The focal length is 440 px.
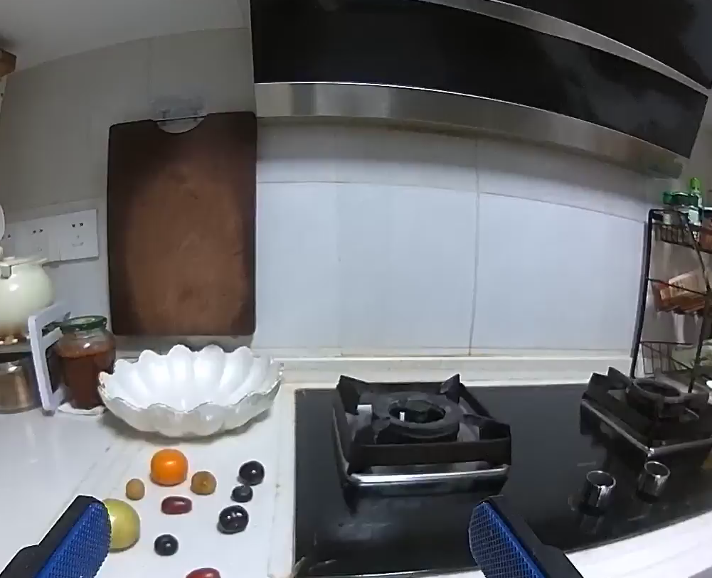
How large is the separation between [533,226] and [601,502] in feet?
1.82

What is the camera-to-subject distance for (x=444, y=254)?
80.2cm

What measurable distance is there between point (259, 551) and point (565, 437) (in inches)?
18.66

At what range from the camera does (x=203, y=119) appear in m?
0.68

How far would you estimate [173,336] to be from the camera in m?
0.75

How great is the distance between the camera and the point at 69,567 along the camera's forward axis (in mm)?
64

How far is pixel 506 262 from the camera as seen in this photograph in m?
0.82

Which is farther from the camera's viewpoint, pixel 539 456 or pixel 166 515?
pixel 539 456

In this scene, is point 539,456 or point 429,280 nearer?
point 539,456

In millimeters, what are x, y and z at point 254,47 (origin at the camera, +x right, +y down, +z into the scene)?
(-133, -367, 574)

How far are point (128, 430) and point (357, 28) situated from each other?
686mm

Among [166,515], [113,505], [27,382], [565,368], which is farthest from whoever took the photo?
[565,368]

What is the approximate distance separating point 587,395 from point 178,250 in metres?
0.76

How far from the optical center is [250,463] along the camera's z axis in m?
0.45

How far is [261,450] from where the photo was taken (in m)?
0.53

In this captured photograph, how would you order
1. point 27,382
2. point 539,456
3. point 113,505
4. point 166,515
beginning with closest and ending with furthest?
1. point 113,505
2. point 166,515
3. point 539,456
4. point 27,382

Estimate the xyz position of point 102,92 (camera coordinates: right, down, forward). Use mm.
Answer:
(-449, -397, 668)

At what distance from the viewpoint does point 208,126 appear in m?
0.69

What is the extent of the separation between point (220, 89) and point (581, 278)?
2.595 feet

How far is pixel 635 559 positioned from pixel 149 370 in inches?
29.61

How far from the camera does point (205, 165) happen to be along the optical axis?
69.5 cm

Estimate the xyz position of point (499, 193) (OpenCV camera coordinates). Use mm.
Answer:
(276, -189, 799)

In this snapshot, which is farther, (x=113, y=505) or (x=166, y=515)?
(x=166, y=515)
